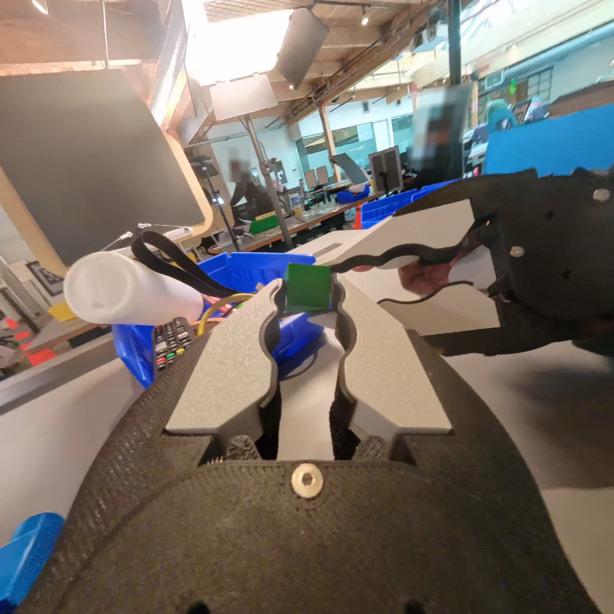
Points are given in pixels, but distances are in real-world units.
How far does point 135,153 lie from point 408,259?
2.141 feet

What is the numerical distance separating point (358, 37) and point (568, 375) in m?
7.16

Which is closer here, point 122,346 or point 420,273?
point 420,273

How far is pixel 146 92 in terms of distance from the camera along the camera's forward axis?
13.568ft

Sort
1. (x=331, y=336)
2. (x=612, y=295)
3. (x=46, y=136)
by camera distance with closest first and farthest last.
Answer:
(x=612, y=295)
(x=331, y=336)
(x=46, y=136)

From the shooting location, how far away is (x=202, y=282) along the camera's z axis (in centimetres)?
32.1

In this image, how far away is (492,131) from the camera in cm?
73.2

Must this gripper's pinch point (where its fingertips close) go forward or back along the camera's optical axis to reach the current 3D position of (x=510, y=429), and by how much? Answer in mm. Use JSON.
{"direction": "forward", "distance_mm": 19}

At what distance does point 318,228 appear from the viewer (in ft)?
7.58

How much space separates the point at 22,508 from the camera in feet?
0.74

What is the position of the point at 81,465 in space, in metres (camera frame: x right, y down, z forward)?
(-0.221, 0.156, 0.253)

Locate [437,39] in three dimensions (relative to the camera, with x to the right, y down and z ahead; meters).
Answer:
(2.316, -4.737, 4.556)

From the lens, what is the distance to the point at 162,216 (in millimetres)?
571

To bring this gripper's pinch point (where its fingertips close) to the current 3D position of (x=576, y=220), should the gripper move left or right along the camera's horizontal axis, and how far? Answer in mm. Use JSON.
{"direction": "right", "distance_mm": 128}

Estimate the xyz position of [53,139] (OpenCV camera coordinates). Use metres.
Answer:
(-0.501, -0.331, 0.510)

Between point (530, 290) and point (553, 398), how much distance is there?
0.11m

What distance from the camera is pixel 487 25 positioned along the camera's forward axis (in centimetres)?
437.7

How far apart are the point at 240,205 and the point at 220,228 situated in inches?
43.15

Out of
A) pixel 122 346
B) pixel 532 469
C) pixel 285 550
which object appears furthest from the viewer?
pixel 122 346

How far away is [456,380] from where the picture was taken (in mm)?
76

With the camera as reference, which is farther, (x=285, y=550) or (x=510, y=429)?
(x=510, y=429)

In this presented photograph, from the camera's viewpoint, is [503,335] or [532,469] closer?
[503,335]

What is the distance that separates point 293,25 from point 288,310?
2.284 ft

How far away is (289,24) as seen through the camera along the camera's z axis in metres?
0.54

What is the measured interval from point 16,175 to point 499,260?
2.477ft

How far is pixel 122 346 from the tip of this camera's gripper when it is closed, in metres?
0.18

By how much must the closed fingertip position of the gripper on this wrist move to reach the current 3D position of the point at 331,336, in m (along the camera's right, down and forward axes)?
(0.031, 0.054, 0.178)
